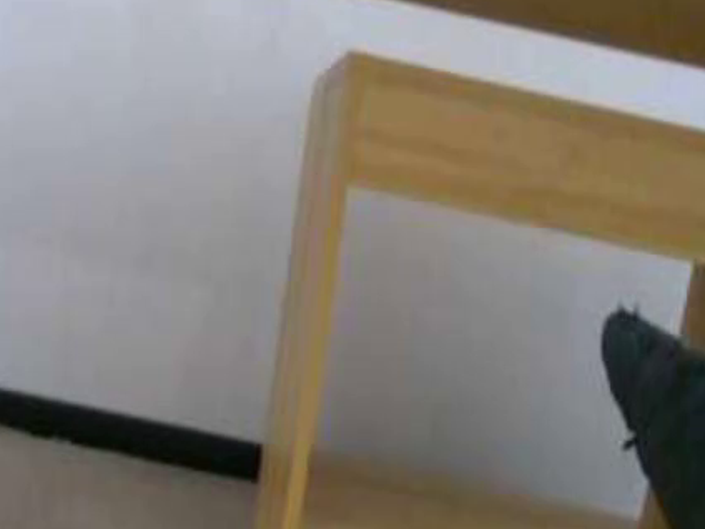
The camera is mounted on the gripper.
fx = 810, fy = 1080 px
Operator: From this vantage point, how far off is the spot at pixel (172, 248) (cm)?
Robot: approximately 127 centimeters
Operator: Where along the depth axis is the spot at pixel (210, 133), counting from the camera (cm)?
Robot: approximately 127 centimeters
Operator: dist the spot at pixel (261, 351) to the spot at pixel (509, 494) (cm)?
Robot: approximately 41 centimeters
Operator: Need to know if the spot at pixel (559, 29) is further from the camera than the spot at pixel (45, 65). True or false?
Robot: false
Operator: what is distance of the spot at pixel (261, 351) to the camera
(in cm)
Robot: approximately 130 centimeters
